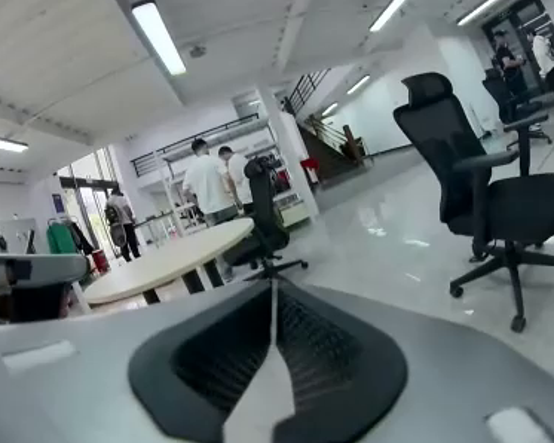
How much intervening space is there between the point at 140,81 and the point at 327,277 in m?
3.305

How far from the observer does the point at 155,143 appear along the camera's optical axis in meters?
4.901

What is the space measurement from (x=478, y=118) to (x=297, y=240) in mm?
4324

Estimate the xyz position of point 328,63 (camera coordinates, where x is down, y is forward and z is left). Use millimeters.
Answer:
(-3014, 3557, -1024)

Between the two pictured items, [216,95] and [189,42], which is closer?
[189,42]

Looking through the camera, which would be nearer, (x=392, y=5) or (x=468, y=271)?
(x=468, y=271)

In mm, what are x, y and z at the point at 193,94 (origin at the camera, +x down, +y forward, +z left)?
(-2160, 3344, 1482)

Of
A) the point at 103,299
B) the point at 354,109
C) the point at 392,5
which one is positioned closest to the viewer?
the point at 103,299

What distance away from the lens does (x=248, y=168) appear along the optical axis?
1.995 meters

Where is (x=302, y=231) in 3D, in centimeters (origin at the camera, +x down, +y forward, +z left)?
(14.6, 330.5, -37.0)

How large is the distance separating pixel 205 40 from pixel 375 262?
3.071m

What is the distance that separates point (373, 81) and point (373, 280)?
16.006 feet

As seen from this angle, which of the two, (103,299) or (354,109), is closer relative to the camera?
(103,299)

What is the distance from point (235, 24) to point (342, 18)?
69.33 inches

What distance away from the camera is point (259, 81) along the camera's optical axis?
3.449m

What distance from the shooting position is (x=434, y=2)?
2.271 m

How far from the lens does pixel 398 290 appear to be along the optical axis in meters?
1.280

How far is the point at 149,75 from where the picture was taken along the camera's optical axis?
2.339 meters

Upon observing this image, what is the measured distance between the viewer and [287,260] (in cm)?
246.1

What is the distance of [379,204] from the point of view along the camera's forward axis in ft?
9.968

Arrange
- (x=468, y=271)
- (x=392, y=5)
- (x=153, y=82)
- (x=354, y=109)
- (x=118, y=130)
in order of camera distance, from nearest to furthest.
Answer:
(x=468, y=271) < (x=392, y=5) < (x=153, y=82) < (x=118, y=130) < (x=354, y=109)

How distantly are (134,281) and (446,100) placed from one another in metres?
1.647

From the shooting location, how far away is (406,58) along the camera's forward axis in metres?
3.438
